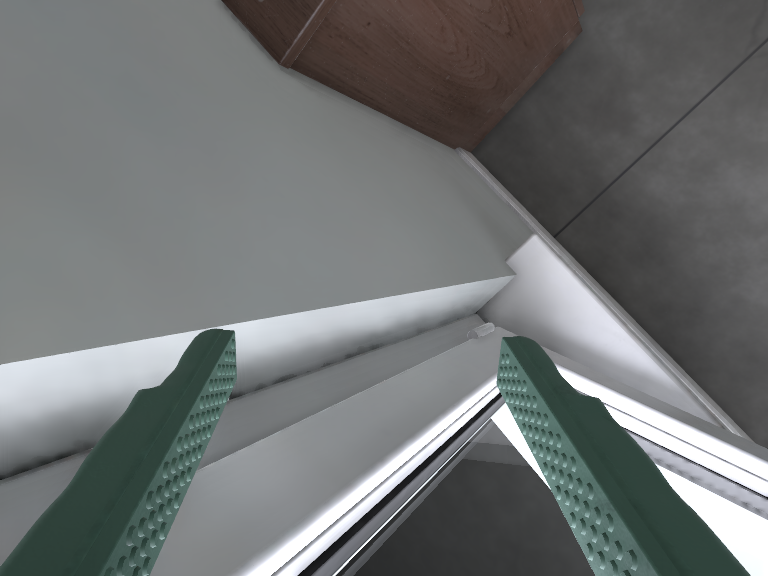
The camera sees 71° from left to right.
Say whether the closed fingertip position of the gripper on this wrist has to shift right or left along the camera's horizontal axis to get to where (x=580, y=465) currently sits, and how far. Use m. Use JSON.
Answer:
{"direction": "right", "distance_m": 0.044}

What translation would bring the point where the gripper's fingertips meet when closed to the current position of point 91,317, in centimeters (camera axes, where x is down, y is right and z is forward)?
(-1.0, -10.7, 3.9)

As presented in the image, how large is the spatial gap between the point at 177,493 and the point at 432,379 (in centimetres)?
38.8

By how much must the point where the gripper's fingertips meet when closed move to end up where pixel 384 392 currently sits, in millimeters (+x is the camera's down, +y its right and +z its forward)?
(61, 5, 258)

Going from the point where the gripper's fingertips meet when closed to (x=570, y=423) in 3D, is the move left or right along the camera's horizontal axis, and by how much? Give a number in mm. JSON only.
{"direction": "right", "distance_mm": 46}

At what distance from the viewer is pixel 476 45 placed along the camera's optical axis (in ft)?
3.283

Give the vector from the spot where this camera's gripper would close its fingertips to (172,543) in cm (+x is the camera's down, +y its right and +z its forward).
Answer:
(8.2, -8.1, 5.1)

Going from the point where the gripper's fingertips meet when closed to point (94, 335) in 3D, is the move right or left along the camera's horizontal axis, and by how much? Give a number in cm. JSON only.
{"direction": "left", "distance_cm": 10.4}

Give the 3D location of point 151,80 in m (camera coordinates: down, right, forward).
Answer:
(-0.154, -0.172, 0.398)

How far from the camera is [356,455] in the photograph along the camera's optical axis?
0.325m

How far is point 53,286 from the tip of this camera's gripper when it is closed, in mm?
128

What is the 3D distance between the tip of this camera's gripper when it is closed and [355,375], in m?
0.306

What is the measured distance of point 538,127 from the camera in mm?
1325

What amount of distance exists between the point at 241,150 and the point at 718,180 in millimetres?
1124

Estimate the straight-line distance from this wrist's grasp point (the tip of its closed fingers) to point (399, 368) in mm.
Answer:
369

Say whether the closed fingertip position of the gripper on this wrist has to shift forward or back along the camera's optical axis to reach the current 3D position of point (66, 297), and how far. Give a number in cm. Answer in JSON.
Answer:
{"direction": "forward", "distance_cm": 3.8}

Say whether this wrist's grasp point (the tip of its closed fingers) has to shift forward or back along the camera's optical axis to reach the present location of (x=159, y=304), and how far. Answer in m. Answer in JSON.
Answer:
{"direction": "forward", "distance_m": 0.069}

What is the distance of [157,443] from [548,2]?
3.849 feet

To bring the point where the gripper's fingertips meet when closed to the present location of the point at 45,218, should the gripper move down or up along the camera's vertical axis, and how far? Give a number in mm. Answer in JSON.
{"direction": "up", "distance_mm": 51}

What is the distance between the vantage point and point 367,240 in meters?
0.468
